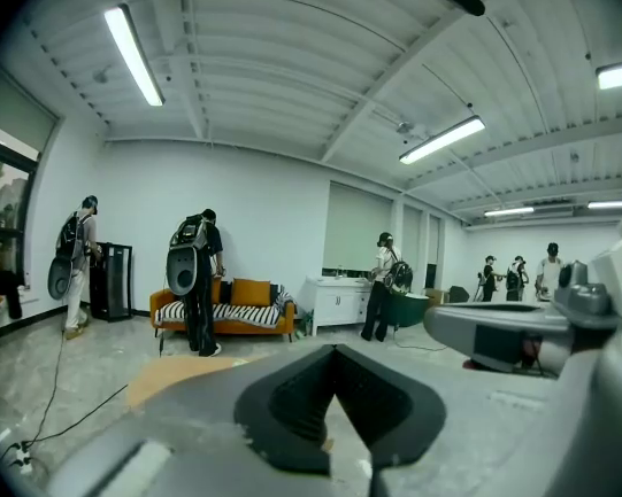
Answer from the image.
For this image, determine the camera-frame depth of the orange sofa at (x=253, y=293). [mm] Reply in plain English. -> In camera coordinates, the orange sofa at (x=253, y=293) has a depth of 2174 mm.
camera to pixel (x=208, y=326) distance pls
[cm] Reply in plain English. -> Pixel (x=208, y=326) sits 144.2 cm from the camera.
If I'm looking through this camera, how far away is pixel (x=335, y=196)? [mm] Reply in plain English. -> Seen from the camera, pixel (x=335, y=196) lies at a depth of 2867 mm.
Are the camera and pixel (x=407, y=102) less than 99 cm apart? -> No
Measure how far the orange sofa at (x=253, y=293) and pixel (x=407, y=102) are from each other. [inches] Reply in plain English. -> The actual distance between the orange sofa at (x=253, y=293) and pixel (x=407, y=102) is close to 111.6 in.
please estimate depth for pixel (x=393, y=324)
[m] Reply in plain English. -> The range from the camera to pixel (x=393, y=324) is 2.424 m.
